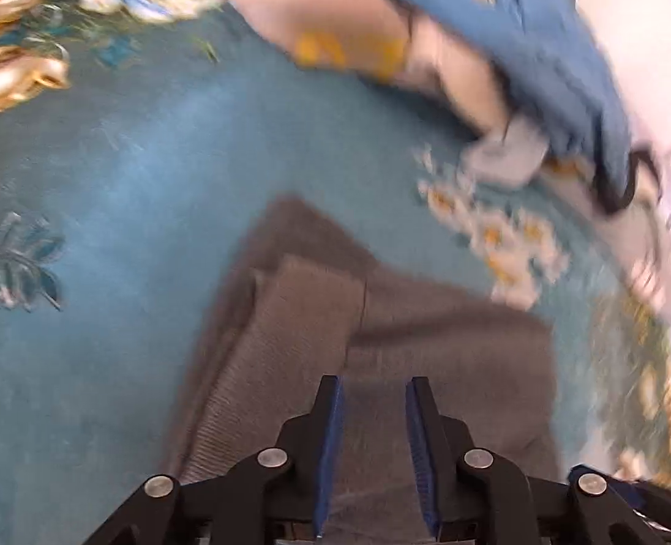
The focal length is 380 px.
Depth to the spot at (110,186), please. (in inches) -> 8.1 inches.
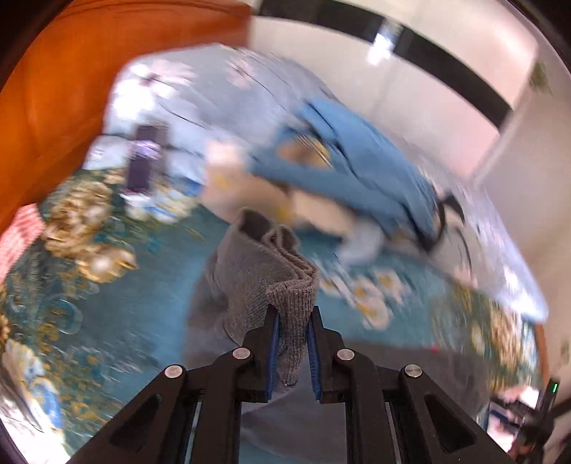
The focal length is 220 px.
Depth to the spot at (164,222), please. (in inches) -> 15.6 inches.
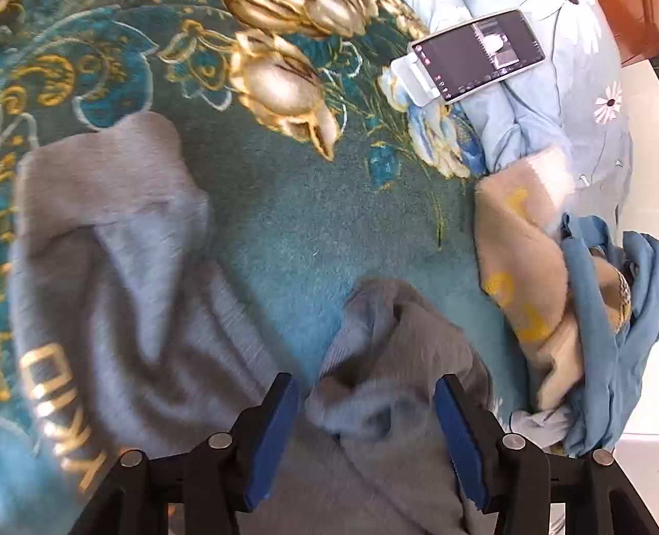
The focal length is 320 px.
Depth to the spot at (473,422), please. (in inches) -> 3.0 inches.
